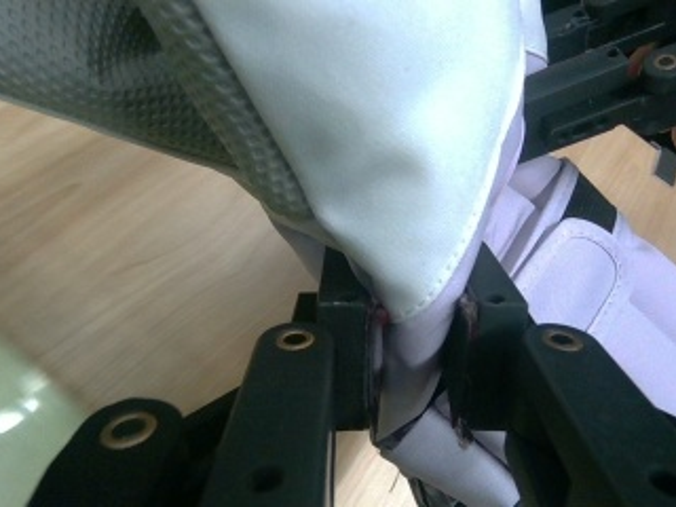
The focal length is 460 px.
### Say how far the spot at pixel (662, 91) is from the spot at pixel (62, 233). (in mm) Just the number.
278

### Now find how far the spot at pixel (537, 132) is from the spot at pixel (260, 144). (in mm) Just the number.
90

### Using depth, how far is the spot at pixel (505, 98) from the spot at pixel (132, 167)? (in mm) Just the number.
264

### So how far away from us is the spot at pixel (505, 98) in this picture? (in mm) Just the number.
74

